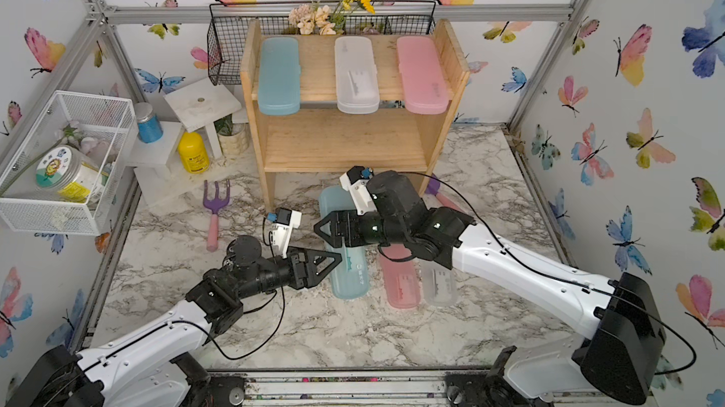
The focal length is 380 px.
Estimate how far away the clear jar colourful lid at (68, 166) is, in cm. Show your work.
Edges: (67, 185), (68, 146)
Actual size ≈ 7.0 cm
Apparent size = sqrt((68 - 67)^2 + (185 - 146)^2) = 39 px
Depth = focal length * actual size / apparent size = 380 * 7.0 / 39 = 68.2 cm
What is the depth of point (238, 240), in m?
0.63
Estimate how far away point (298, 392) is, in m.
0.77
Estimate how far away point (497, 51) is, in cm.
105.3
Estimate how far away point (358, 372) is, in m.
0.79
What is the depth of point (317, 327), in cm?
84.4
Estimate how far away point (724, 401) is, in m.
0.62
